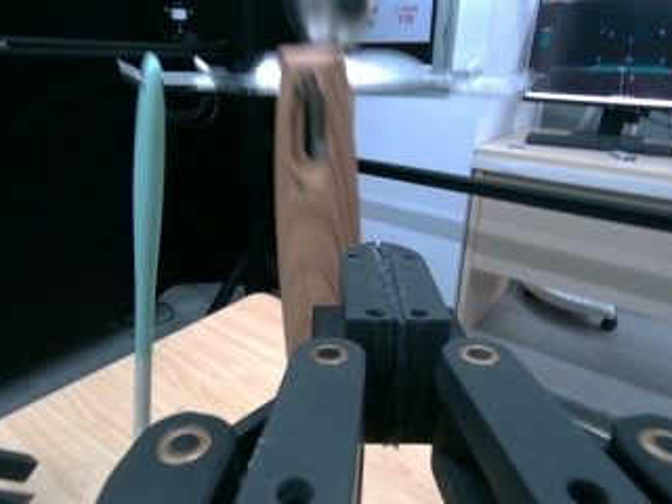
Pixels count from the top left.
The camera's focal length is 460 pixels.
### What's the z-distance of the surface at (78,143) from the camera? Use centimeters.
In this image, the depth of the surface at (78,143) is roughly 135.0 centimeters.

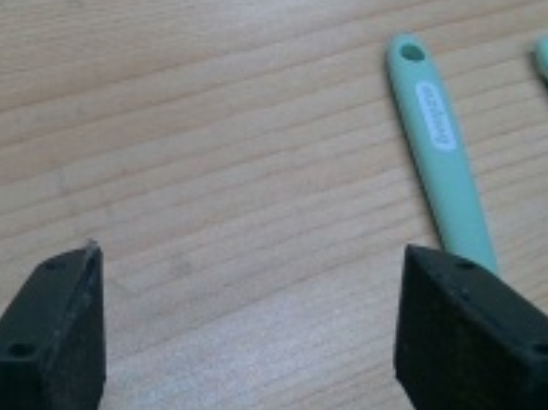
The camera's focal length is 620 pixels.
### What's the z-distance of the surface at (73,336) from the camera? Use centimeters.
In this image, the depth of the surface at (73,336) is roughly 7.9 centimeters.

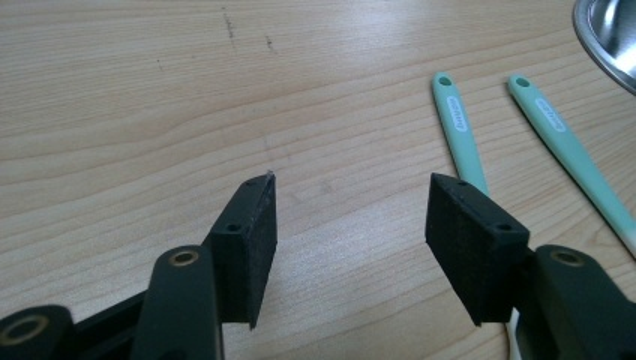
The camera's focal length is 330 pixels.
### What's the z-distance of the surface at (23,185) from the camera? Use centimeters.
In this image, the depth of the surface at (23,185) is roughly 13.9 centimeters.

